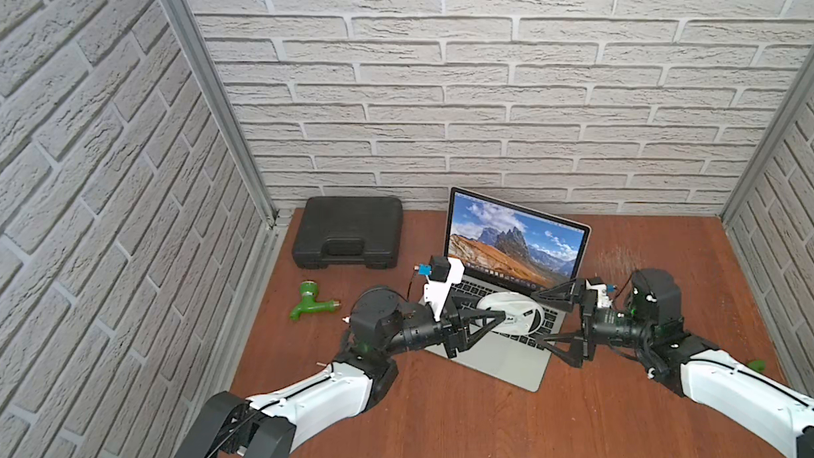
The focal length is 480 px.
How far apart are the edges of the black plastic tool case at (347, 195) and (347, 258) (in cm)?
17.5
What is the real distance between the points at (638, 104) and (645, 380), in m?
0.579
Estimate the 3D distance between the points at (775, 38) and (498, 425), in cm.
90.1
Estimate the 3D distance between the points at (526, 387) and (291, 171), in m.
0.754
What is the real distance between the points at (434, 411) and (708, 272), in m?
0.712
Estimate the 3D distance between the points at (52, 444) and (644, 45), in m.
1.139
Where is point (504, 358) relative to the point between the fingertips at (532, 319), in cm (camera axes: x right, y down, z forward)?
-3.6, 9.8, 16.5
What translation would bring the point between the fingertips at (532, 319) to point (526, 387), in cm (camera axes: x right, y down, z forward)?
0.4, 14.8, 13.0
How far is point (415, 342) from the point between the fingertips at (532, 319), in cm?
20.5
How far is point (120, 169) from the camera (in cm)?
73.7
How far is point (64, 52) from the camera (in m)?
0.631
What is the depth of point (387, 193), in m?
1.215
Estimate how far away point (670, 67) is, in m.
0.963
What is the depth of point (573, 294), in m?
0.725
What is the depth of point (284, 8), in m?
0.875
